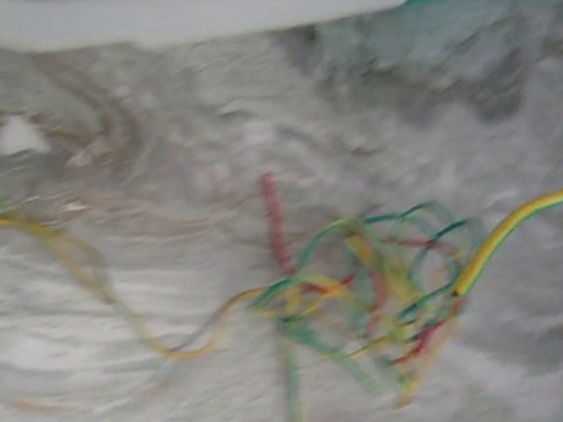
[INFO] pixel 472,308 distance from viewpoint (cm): 45
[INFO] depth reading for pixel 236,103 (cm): 34
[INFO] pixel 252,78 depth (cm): 36
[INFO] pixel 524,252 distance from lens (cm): 51
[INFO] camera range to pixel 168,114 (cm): 31
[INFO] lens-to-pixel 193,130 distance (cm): 32
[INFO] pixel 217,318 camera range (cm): 31
